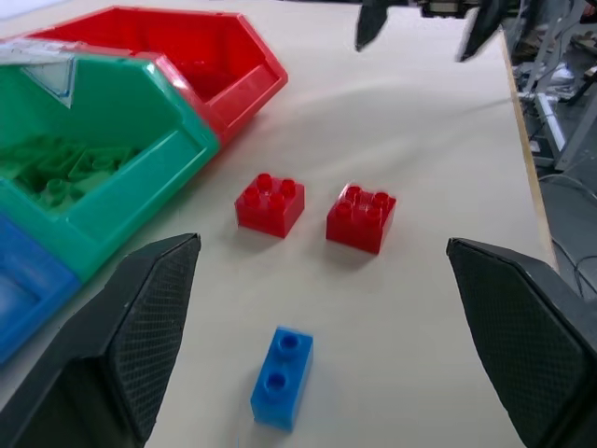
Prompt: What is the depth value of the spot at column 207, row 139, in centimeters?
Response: 24.0 centimeters

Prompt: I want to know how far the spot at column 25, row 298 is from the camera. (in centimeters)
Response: 15.0 centimeters

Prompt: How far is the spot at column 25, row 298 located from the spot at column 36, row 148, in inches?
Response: 6.5 inches

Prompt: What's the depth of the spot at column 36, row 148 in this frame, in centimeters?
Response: 26.6 centimeters

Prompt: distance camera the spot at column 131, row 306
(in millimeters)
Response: 63 millimeters

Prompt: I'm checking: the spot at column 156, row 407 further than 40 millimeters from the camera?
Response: yes

